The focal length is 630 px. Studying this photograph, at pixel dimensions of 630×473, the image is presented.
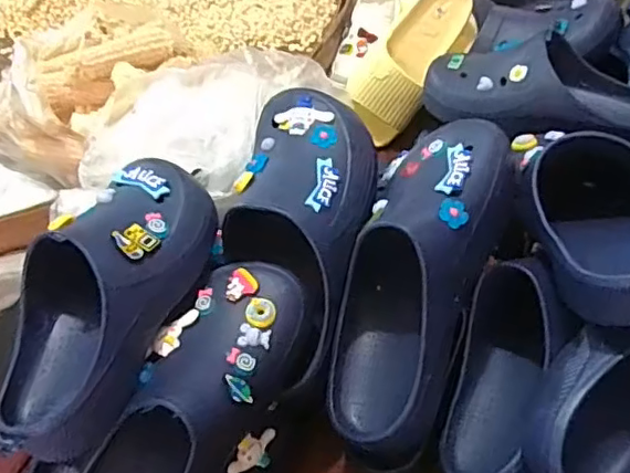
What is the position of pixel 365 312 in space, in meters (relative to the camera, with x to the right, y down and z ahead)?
(0.046, 0.069, 0.577)

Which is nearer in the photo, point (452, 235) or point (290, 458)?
point (452, 235)

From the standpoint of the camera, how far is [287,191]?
57.3 cm

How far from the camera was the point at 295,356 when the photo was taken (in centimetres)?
54.7

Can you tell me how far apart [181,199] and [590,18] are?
587 mm

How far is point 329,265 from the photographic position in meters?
0.545

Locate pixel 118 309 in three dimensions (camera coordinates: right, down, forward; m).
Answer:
(-0.141, 0.053, 0.459)

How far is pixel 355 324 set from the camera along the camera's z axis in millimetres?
576

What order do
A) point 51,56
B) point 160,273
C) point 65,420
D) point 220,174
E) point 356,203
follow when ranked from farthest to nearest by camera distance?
point 51,56 → point 220,174 → point 356,203 → point 160,273 → point 65,420

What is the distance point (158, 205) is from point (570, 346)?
0.350 m

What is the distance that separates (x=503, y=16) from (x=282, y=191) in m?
0.487

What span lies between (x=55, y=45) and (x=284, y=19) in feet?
1.337

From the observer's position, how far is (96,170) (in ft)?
2.076

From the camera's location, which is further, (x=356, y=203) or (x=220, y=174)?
(x=220, y=174)

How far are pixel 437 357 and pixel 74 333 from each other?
29.1 centimetres

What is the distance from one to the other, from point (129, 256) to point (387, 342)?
220 mm

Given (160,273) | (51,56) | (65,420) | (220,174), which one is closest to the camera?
(65,420)

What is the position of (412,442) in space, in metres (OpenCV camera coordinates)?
(0.078, 0.164, 0.504)

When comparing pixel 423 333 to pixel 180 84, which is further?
pixel 180 84

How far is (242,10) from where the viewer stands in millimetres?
1092

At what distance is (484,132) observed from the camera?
574 mm

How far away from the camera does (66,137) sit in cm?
74.4

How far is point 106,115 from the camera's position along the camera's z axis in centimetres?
69.1
